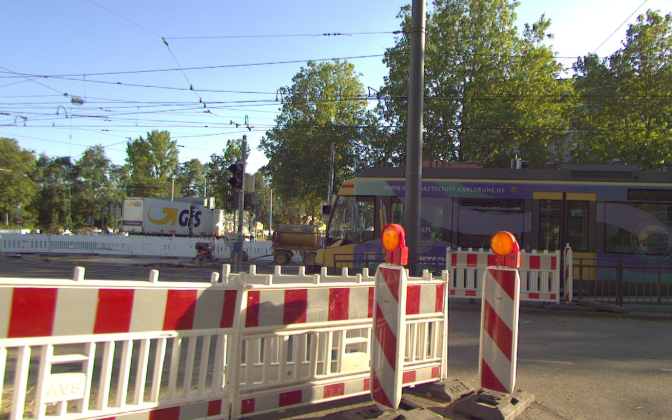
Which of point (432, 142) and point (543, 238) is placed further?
point (432, 142)

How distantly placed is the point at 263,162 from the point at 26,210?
131ft

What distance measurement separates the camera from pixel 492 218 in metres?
12.4

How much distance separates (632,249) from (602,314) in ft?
13.0

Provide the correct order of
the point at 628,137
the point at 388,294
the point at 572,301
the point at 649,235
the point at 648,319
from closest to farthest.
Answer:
the point at 388,294, the point at 648,319, the point at 572,301, the point at 649,235, the point at 628,137

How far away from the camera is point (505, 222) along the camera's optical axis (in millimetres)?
12380

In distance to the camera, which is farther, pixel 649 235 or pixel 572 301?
pixel 649 235

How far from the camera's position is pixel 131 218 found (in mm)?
39169

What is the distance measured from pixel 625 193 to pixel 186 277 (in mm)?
12382

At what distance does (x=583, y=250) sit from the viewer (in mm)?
12091

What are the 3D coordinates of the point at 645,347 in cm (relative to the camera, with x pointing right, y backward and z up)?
(430, -659, -182)

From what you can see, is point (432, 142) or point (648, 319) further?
point (432, 142)

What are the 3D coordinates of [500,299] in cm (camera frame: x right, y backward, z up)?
(141, -409, -74)

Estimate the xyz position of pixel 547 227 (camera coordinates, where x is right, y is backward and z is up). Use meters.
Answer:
(5.39, -12.24, -0.42)

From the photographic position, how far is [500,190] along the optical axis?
1244cm

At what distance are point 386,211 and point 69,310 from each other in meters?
7.63

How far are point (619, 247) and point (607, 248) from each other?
284 millimetres

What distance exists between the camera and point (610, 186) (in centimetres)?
1218

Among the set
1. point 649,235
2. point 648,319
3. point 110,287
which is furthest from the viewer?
point 649,235

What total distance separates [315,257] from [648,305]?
778cm

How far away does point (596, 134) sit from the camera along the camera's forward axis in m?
30.5

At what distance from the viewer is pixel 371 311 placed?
13.1 ft

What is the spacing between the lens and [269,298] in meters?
3.46
